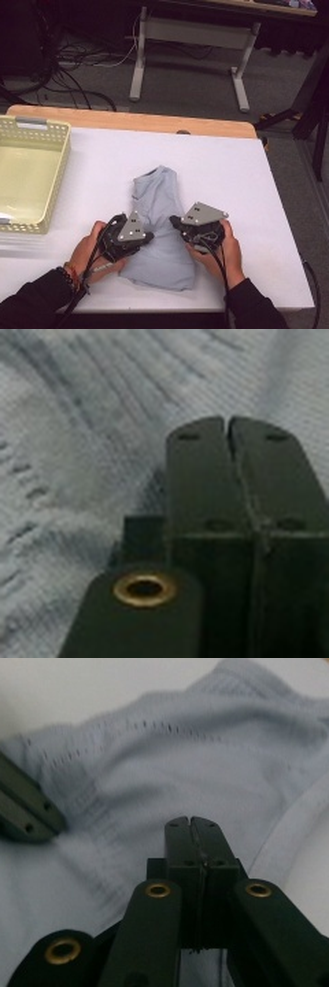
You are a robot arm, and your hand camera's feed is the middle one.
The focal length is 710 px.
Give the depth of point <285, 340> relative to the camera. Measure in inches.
5 inches
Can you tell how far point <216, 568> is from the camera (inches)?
3 inches
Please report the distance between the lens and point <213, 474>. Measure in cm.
9 centimeters
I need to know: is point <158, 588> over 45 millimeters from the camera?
Yes
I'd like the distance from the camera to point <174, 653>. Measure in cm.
6 centimeters
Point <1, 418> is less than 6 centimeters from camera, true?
No
